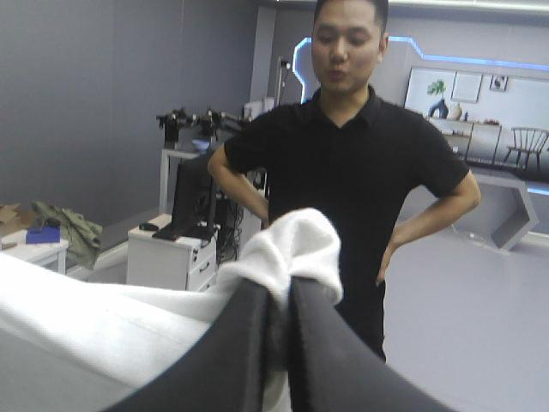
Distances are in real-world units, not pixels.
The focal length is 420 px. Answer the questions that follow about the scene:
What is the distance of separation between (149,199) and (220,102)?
1.576 metres

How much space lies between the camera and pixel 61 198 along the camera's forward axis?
3082mm

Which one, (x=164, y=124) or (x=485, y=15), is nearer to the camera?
(x=164, y=124)

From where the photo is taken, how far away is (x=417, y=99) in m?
5.129

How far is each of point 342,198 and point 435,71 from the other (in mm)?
4502

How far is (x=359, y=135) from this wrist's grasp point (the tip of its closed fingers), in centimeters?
98.3

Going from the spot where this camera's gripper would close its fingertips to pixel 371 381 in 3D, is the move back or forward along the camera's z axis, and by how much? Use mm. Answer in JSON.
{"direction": "back", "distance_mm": 54}

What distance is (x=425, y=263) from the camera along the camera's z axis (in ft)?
13.541

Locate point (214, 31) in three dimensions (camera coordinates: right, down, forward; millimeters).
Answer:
(-647, -1684, 4633)

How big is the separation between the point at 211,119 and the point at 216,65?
1702mm

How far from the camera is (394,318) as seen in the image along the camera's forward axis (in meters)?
3.019

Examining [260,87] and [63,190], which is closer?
[63,190]

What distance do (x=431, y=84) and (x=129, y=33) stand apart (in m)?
3.451

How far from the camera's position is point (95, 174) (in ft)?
11.031

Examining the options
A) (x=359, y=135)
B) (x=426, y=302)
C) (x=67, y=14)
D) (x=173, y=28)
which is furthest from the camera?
(x=173, y=28)

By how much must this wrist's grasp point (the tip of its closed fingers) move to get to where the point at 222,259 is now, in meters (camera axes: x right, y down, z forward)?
(-0.382, 0.519, 3.051)

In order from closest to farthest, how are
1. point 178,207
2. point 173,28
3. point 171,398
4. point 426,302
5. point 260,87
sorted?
point 171,398, point 178,207, point 426,302, point 173,28, point 260,87

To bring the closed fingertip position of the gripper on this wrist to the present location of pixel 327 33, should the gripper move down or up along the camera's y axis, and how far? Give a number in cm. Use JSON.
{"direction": "up", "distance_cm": 38.3}

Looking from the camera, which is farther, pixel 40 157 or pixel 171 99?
pixel 171 99

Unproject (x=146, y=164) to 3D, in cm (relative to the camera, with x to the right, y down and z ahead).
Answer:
(-118.0, -20.1, 394.1)

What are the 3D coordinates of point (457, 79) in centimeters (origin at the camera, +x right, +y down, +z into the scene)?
(214.7, -124.3, 497.9)

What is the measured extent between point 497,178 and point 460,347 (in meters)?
2.920

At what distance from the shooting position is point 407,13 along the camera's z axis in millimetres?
4951

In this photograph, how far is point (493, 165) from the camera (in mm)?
5064

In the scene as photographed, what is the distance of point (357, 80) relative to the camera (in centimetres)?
102.3

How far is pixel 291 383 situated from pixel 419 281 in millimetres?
3905

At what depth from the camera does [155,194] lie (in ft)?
13.696
